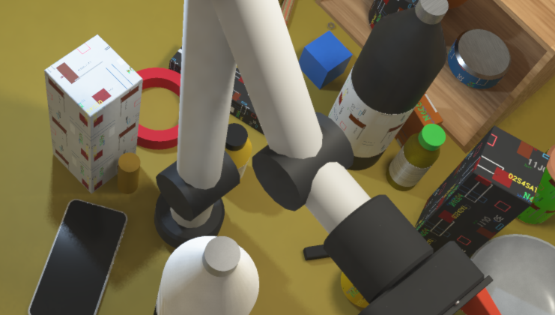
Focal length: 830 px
Query: Work out whether the box at (x=483, y=193) or the cube at (x=324, y=59) is the more distant one. Reply in plain English.
Result: I think the cube.
Query: Give the depth of the bottle at (x=416, y=157) relative to the camera. Reply in plain English.
Result: Estimated at 101.7 cm.
Query: How far away from the viewer does the cylinder at (x=128, y=172) sit? Reply in plain English.
Result: Depth: 96.5 cm.
Query: Which is at less depth: point (x=75, y=122) or point (x=220, y=234)? Reply in plain English.
Result: Point (x=75, y=122) sits closer.
Query: Depth comparison between point (x=378, y=250) and point (x=354, y=141): which is farther? Reply in plain English.
Result: Point (x=354, y=141) is further away.
